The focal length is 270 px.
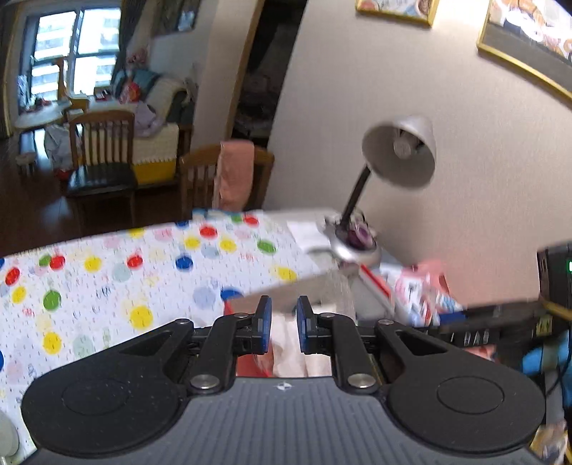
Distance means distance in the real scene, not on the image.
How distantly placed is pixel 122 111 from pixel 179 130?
0.487 m

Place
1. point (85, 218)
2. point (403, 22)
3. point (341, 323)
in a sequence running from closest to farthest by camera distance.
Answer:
point (341, 323), point (403, 22), point (85, 218)

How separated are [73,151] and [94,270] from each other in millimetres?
1306

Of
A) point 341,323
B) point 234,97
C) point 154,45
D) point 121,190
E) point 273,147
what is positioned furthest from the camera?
point 154,45

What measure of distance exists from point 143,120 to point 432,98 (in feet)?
5.409

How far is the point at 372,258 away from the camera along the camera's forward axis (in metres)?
0.654

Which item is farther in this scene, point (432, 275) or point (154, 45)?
point (154, 45)

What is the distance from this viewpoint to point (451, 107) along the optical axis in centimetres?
52.9

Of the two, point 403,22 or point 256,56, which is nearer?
point 403,22

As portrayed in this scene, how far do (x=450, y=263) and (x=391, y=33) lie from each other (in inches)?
27.43

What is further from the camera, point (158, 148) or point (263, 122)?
point (263, 122)

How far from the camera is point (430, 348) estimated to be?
71 millimetres

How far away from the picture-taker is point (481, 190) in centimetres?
52.5

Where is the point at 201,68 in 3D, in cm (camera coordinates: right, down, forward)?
(-58.7, -121.3, 157.7)

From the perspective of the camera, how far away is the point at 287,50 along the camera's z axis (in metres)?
2.941

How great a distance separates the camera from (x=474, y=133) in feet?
1.647

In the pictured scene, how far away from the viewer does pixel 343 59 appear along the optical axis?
73.9 cm

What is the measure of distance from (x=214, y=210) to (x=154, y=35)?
3343mm

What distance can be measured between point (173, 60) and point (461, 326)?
2.840 meters

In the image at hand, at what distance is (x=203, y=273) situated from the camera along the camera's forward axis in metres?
0.506

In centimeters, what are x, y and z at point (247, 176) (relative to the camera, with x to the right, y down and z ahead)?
(-15.1, -25.7, 109.3)

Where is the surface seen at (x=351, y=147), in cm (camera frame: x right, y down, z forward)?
(22.3, -29.5, 81.6)

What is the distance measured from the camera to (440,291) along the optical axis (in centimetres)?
60.4
